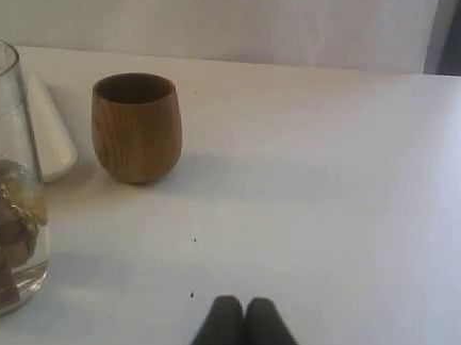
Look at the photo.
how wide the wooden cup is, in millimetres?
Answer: 73mm
